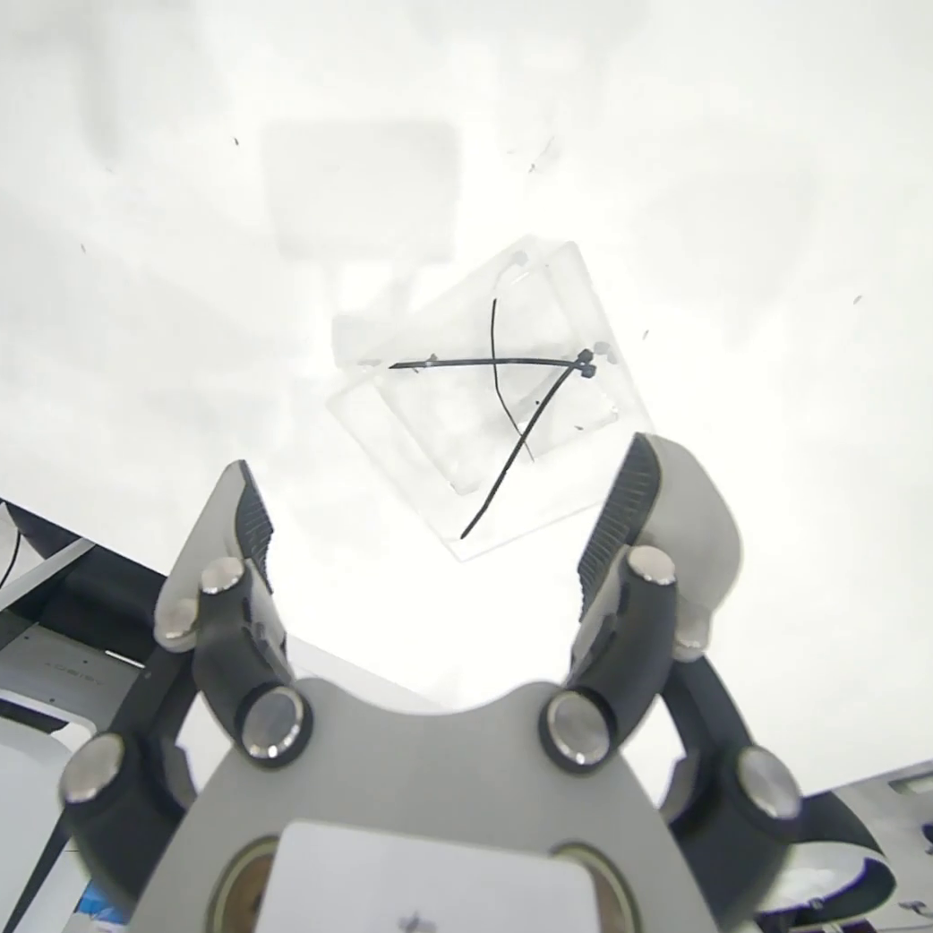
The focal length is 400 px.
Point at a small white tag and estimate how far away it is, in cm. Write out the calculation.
Pixel: (341, 885)
Opposite edges: (269, 883), (592, 883)
Size in pixels = 592 - 269 = 323 px
Physical size ≈ 3.7 cm
Distance = focal length · physical size / size in pixels = 400 · 3.7 / 323 = 4.6 cm
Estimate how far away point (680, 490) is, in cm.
8.5
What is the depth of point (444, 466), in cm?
19.7
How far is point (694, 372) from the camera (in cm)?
16.9
